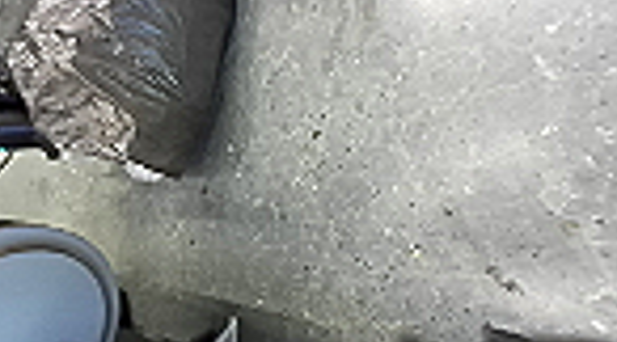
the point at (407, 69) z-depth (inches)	14.2
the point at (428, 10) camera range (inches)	13.7
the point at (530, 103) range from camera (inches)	11.9
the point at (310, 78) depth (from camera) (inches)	16.6
